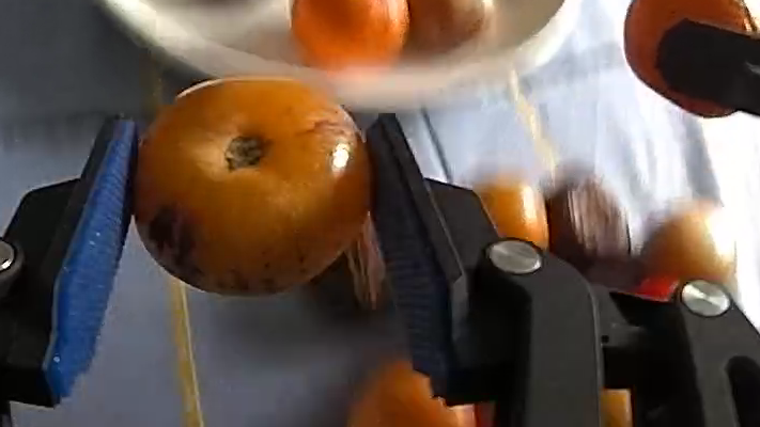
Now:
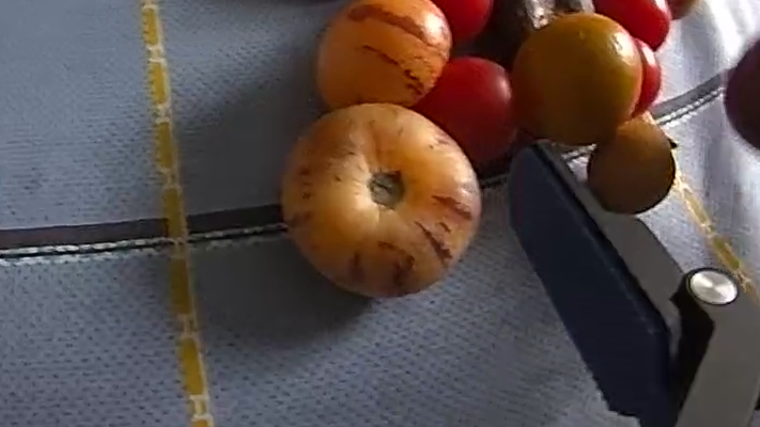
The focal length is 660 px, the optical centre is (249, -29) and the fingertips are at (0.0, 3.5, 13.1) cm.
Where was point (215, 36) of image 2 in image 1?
[249, 384]
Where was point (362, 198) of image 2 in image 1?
out of view
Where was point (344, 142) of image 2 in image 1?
out of view
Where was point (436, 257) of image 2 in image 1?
out of view
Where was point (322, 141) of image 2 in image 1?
out of view
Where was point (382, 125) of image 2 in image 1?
out of view
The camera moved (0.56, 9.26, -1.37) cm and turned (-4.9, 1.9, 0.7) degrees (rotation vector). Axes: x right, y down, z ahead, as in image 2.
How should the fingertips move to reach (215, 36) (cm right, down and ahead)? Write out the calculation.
Match in image 1: (249, 384)
Lens distortion: too large to triangulate
Depth: about 20.2 cm
Right of the camera = (x - centre x) * depth / focal length = (215 - 249) * 20.2 / 660 = -1.0 cm
Down from the camera = (y - centre y) * depth / focal length = (36 - (-29)) * 20.2 / 660 = 2.0 cm
Offset = (right, down, depth) - fingertips = (-1.0, 2.0, 20.2) - (0.0, 3.5, 13.1) = (-1.0, -1.5, 7.1) cm
Between the fingers? no
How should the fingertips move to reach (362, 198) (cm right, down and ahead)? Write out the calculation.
Match in image 1: out of view, so can't triangulate
Depth: about 13.8 cm
Right of the camera: about 2.5 cm
Down from the camera: about 5.0 cm
Offset = (right, down, depth) - fingertips = (2.5, 5.0, 13.8) - (0.0, 3.5, 13.1) = (2.5, 1.5, 0.7) cm
Between the fingers? maybe
